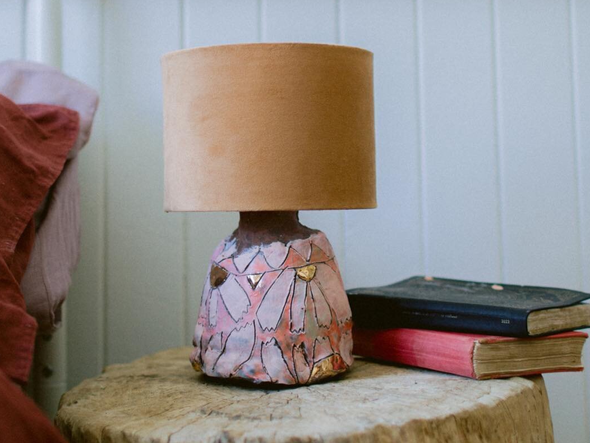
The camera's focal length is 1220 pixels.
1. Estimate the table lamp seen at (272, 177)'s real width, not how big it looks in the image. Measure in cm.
19.7 centimeters.
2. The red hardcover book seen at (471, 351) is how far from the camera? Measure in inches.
44.8 inches.
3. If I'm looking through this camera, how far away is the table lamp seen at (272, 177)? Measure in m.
1.134 meters.
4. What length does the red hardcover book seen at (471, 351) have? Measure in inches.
8.5 inches.
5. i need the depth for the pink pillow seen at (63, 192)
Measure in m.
1.245 meters.
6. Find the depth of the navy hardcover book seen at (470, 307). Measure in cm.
116.8 centimeters.
